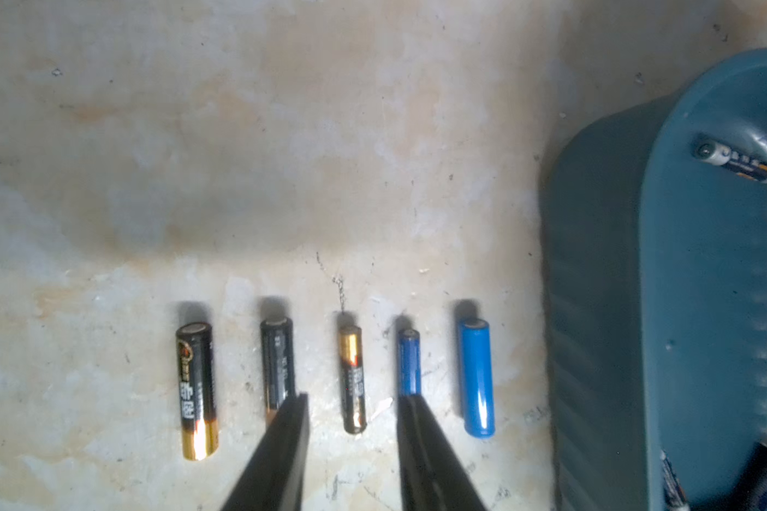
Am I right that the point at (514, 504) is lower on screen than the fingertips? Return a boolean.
True.

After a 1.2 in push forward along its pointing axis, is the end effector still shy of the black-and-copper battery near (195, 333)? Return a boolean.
True

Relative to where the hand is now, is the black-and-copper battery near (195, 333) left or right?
Left.

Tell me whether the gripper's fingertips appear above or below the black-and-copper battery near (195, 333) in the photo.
Below.

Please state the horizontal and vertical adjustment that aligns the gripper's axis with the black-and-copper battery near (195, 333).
Left by 2.6 in, down by 0.8 in.

